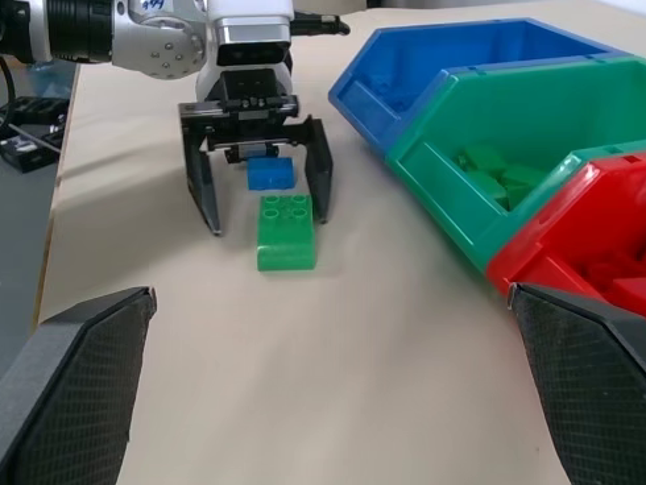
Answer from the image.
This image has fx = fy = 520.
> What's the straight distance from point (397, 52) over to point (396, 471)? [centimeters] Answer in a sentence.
Taking depth into account, point (397, 52) and point (396, 471) are 32.7 centimetres apart.
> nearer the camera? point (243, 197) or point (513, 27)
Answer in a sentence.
Of point (243, 197) and point (513, 27), the shallower in depth is point (243, 197).
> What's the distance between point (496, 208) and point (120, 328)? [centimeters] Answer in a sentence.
Point (120, 328) lies at a distance from point (496, 208) of about 21.0 centimetres.
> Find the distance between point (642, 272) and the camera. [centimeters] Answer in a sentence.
Measured from the camera, point (642, 272) is 22.7 centimetres away.
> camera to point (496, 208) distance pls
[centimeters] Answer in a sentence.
In this image, the depth of point (496, 208) is roughly 25.4 centimetres.
